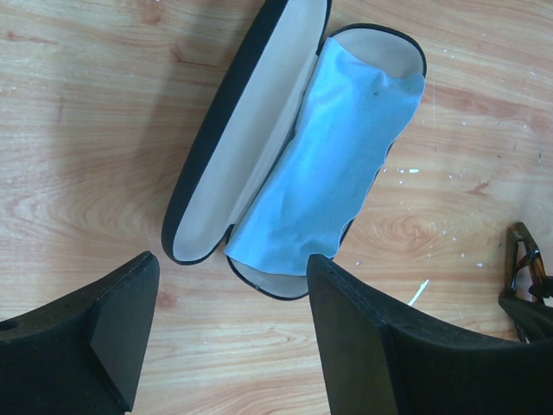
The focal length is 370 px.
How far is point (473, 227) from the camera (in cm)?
30.8
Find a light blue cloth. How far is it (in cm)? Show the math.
Location: (361, 103)
Edge pixels: (275, 273), (375, 66)
Span in pixels = √((375 - 275)² + (273 - 66)²) = 230 px
Physical span ≈ 13.0 cm
Distance = focal length × physical span / span in pixels = 370 × 13.0 / 230 = 20.9 cm
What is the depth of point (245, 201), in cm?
22.1
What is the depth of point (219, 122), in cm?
16.5
